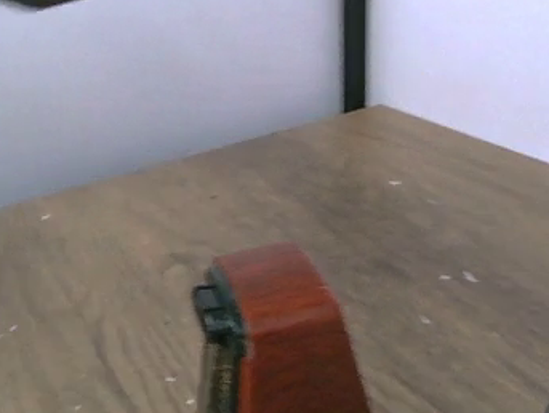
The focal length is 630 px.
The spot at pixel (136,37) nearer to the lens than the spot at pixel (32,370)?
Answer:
No
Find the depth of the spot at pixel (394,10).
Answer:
84.1 cm
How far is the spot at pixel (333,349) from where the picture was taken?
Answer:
15.7 cm
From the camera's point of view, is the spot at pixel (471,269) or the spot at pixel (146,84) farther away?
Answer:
The spot at pixel (146,84)
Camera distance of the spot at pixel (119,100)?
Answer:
76.7 cm
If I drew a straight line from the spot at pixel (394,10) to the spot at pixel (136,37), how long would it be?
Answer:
34.4 cm
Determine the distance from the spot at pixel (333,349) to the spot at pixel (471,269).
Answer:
39.2 cm
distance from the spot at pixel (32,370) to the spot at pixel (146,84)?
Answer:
44.0 cm
